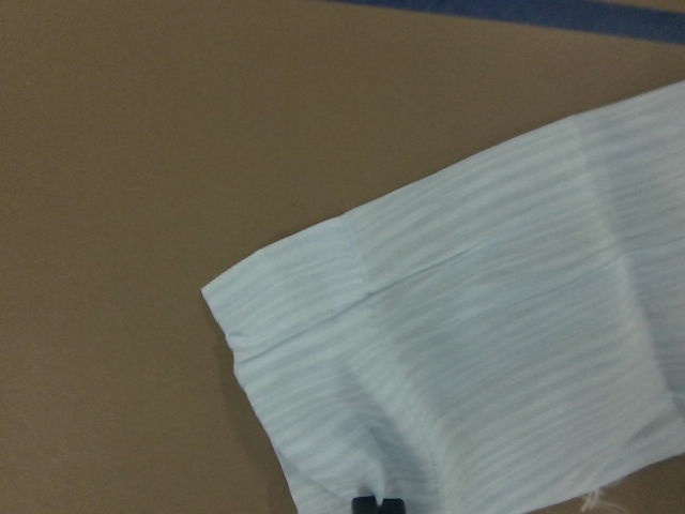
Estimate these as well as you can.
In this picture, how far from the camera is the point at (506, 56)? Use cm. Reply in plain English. The point at (506, 56) appears at a camera distance of 17 cm.
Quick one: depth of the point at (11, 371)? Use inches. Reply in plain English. Measured from the camera, the point at (11, 371) is 6 in away.
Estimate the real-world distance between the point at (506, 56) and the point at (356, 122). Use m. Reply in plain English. Measured point to point, the point at (506, 56) and the point at (356, 122) are 0.06 m apart.
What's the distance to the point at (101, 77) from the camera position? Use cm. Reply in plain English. From where the picture was taken, the point at (101, 77) is about 15 cm away.
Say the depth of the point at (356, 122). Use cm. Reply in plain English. In camera coordinates, the point at (356, 122) has a depth of 17 cm.
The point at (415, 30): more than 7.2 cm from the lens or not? yes
